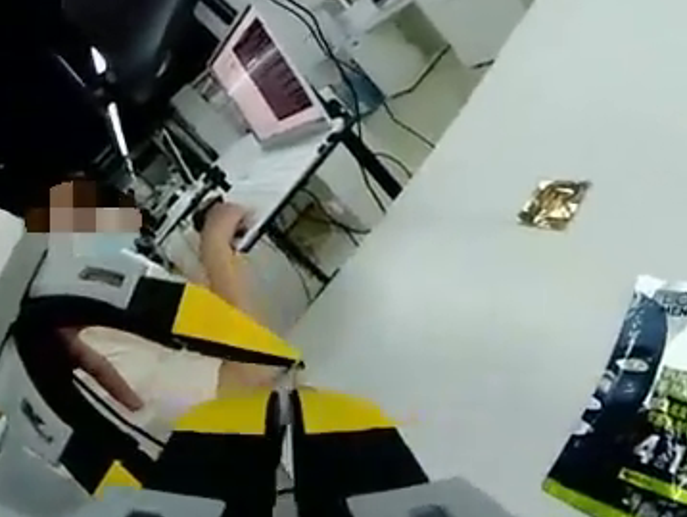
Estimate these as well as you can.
Between the gold wrapper at (555,204) and the point at (260,185), the one lying at greater depth is the point at (260,185).
From the lens, the point at (70,233) is about 16.4 cm away.
The range from the camera to the point at (490,93) is 63.9 cm.
